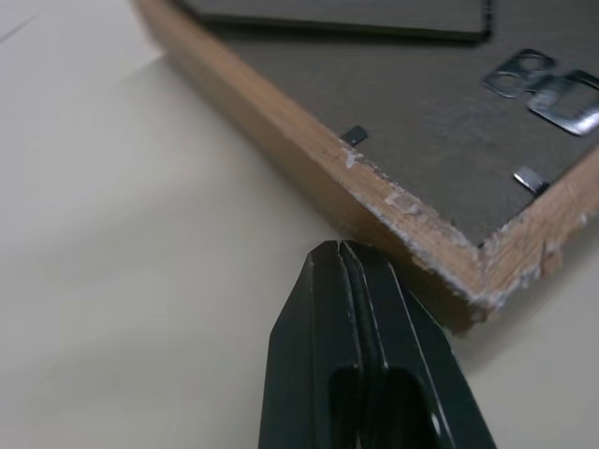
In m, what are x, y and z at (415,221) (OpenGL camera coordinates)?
(0.024, 0.001, -0.078)

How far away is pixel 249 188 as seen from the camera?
12.3 cm

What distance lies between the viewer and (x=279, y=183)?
120 mm

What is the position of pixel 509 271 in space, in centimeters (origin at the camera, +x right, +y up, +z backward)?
(4.1, -0.9, -7.2)

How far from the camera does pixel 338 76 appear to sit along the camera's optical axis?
11.5 cm

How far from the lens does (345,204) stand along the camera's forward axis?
0.090m

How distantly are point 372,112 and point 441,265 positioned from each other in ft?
0.172

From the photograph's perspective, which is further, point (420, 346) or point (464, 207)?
point (464, 207)

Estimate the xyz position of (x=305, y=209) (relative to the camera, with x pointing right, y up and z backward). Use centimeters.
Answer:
(0.2, 0.5, -11.3)

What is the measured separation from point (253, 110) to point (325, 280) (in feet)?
0.197

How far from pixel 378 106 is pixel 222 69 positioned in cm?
4.9

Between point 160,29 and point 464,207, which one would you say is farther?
point 160,29

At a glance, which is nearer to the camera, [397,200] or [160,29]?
[397,200]

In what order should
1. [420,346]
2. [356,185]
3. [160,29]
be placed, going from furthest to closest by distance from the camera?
1. [160,29]
2. [356,185]
3. [420,346]

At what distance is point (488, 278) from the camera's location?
72 millimetres

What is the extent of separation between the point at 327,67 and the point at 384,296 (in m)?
0.081

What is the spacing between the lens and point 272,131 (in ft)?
0.339

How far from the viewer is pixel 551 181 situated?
0.086 meters

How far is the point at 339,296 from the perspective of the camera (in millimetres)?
67

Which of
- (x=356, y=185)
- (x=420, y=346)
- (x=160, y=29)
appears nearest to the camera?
(x=420, y=346)

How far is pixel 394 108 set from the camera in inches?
4.15

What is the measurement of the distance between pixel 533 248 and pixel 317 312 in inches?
1.86
